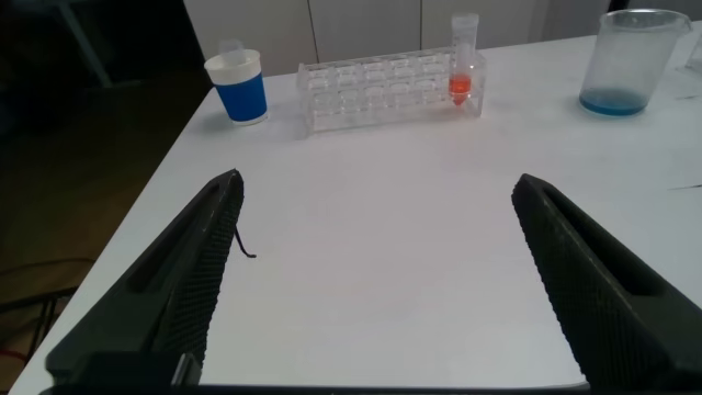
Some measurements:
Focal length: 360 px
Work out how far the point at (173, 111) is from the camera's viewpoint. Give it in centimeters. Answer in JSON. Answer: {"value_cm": 254.8}
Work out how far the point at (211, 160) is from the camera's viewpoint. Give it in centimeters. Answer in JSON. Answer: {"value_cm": 46.9}
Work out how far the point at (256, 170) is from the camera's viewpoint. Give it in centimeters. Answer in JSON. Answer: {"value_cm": 43.8}
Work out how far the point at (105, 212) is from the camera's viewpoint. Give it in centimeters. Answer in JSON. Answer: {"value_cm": 173.2}
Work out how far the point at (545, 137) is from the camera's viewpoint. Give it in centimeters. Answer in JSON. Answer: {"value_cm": 41.6}
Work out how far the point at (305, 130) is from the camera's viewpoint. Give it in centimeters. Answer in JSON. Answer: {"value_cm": 49.7}
